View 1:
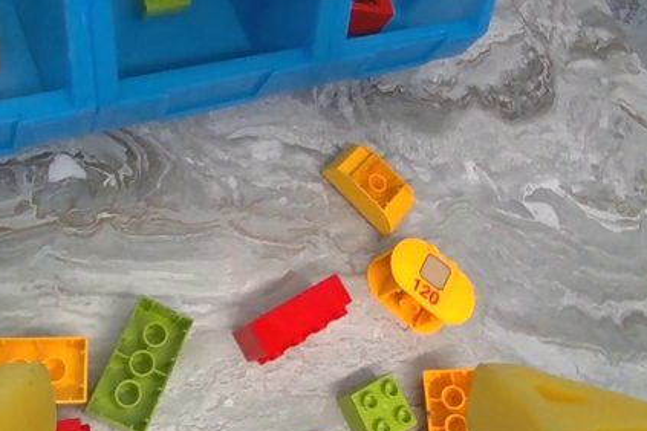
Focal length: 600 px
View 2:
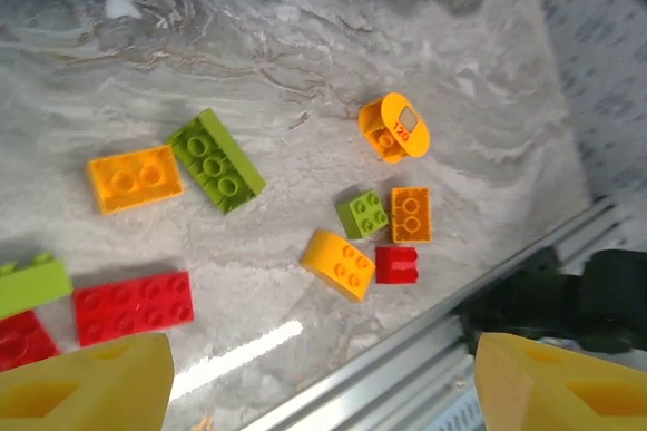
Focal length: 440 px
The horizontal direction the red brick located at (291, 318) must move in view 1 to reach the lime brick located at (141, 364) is left.
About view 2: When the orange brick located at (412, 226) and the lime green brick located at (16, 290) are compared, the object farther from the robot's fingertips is the orange brick.
